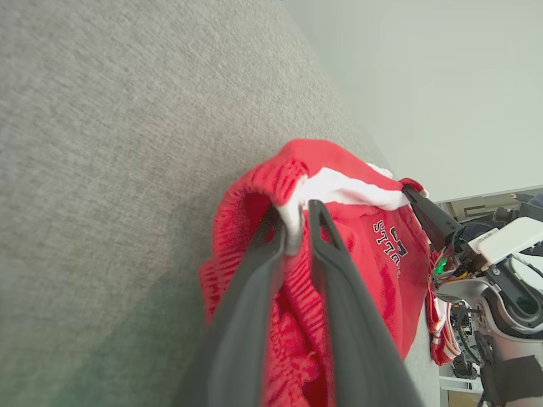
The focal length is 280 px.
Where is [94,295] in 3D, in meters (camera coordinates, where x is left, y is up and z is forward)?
(0.054, -0.028, 0.088)

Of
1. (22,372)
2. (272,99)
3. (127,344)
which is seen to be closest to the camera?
(22,372)

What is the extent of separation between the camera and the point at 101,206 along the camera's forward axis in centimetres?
9.2

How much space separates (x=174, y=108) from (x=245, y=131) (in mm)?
43

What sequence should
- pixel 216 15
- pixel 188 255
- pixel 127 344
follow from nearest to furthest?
pixel 127 344
pixel 188 255
pixel 216 15

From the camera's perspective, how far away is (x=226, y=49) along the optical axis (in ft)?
0.499

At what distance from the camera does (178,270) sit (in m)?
0.110

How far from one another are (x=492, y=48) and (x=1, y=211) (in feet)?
2.396

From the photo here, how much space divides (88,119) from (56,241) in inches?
1.57

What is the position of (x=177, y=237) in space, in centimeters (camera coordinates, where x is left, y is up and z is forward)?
(3.6, -1.3, 11.2)

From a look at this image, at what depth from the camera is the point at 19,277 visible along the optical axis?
7.5 centimetres

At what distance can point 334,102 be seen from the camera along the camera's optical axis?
276 millimetres

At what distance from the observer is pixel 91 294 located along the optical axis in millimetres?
87

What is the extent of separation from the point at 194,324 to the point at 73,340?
4.0cm

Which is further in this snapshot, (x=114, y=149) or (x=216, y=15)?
(x=216, y=15)

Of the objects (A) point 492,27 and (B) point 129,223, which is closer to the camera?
(B) point 129,223

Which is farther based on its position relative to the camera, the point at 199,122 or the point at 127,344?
the point at 199,122

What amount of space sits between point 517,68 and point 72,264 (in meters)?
0.782

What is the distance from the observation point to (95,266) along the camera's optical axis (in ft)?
0.293

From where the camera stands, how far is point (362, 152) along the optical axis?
31.6cm

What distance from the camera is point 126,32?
10.7cm

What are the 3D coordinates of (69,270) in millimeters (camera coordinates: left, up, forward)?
(59, -19, 84)
